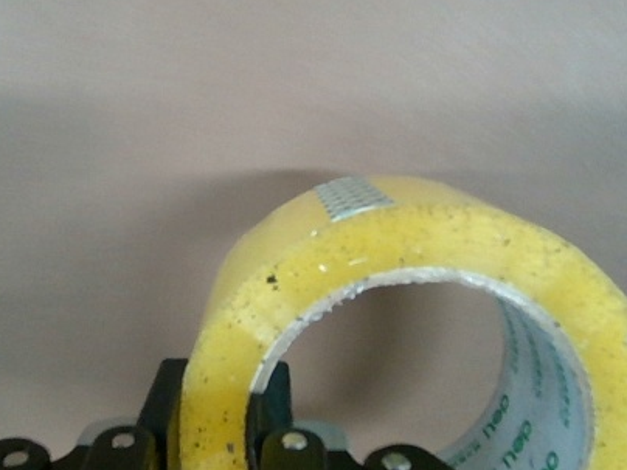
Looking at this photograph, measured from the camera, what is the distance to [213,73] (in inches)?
8.20

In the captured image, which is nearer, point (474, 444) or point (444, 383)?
point (474, 444)

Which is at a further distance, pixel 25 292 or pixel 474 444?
pixel 25 292

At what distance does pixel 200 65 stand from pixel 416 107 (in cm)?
7.9

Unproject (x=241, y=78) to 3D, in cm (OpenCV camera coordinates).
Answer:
(-2.6, -5.6, 21.0)

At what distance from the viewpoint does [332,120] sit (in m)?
0.217

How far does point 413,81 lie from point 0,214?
0.520ft

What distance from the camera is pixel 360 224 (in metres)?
0.131

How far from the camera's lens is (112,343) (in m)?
0.228

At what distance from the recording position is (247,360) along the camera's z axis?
136 mm

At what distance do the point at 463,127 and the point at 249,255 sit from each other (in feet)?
0.349

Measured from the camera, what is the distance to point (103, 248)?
21.9cm

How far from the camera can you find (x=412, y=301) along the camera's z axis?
236mm

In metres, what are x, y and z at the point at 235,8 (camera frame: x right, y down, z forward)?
(-0.027, -0.079, 0.204)

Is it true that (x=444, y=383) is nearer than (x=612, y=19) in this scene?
No

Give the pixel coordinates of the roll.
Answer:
[429, 340]

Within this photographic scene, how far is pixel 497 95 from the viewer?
22.1 centimetres

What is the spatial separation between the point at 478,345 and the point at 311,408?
7.0cm
